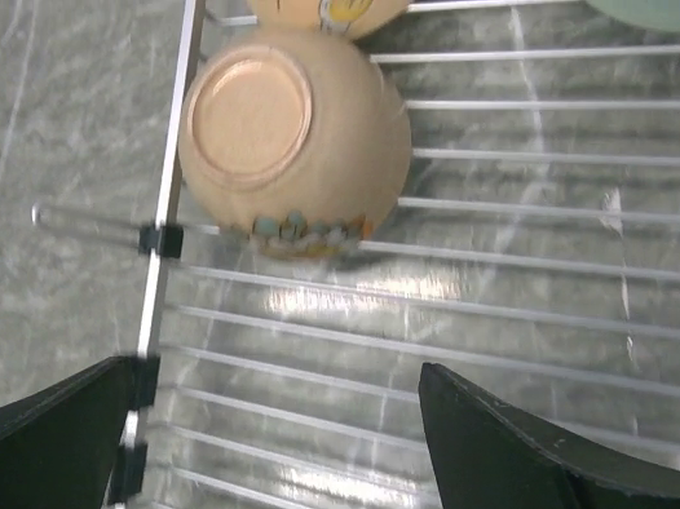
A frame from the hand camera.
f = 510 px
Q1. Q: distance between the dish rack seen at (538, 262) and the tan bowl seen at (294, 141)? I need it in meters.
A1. 0.149m

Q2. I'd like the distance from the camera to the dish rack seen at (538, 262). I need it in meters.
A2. 0.265m

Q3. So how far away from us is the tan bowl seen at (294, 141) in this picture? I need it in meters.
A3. 0.203m

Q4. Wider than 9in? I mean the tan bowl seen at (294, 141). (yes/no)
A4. No

